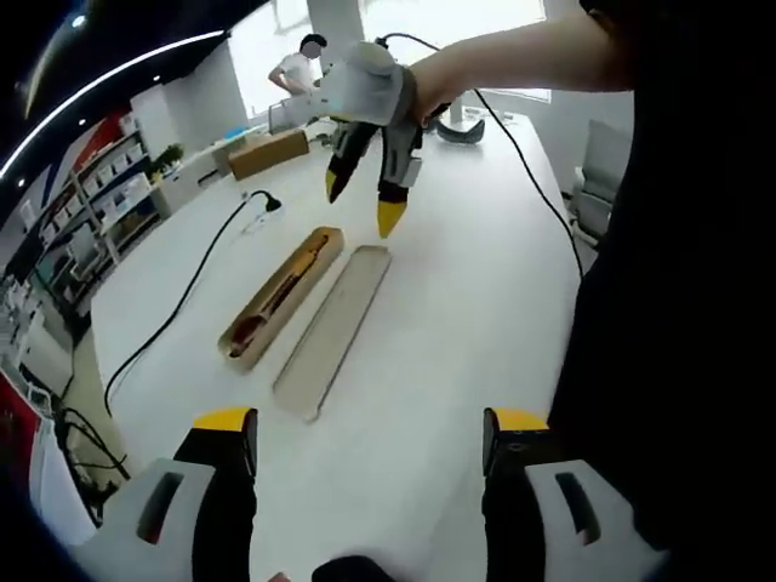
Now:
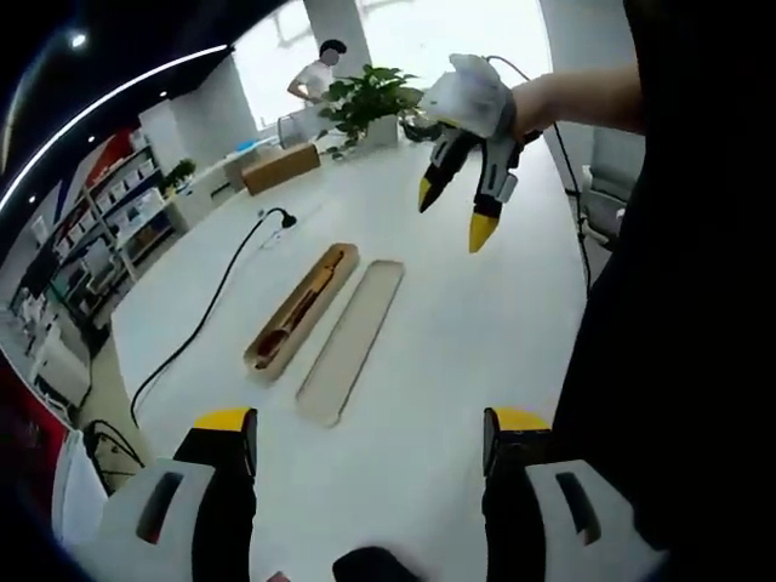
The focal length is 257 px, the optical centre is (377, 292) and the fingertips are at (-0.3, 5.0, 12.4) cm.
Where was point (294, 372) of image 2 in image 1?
[271, 361]
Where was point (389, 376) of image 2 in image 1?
[374, 368]
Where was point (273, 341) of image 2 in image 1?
[249, 327]
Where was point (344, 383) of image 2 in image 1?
[325, 374]
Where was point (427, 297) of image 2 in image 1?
[414, 286]
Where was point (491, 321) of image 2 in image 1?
[479, 315]
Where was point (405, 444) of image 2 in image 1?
[390, 442]
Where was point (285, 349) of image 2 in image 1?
[262, 336]
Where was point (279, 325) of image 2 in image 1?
[257, 311]
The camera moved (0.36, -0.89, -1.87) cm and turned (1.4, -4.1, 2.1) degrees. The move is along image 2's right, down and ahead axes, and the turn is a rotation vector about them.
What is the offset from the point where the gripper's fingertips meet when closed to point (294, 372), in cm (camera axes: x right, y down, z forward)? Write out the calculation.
Same point in image 1: (271, 361)
Lens distortion: small
With the camera's turn undone = (271, 361) rotated by (-1.4, 4.1, -2.1) degrees = (294, 369)
Parallax in y = 369 − 372 = -3 px, too small to triangulate
Estimated depth ≈ 28.8 cm
Right of the camera ≈ -10.1 cm
Down from the camera ≈ 9.7 cm
From the fingertips = (right, down, depth) − fingertips = (-10.1, 9.7, 28.8) − (-0.3, 5.0, 12.4) = (-9.8, 4.7, 16.4) cm
If I closed now, would that point be between the fingertips? no
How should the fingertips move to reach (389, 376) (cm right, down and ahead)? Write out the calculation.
Same point in image 1: (374, 368)
Lens distortion: small
With the camera's turn undone = (374, 368) rotated by (-1.4, 4.1, -2.1) degrees = (395, 375)
Parallax in x = 395 − 389 = 6 px, too small to triangulate
Estimated depth ≈ 26.4 cm
Right of the camera ≈ 1.3 cm
Down from the camera ≈ 9.0 cm
From the fingertips = (right, down, depth) − fingertips = (1.3, 9.0, 26.4) − (-0.3, 5.0, 12.4) = (1.6, 4.0, 14.0) cm
If I closed now, would that point be between the fingertips? no
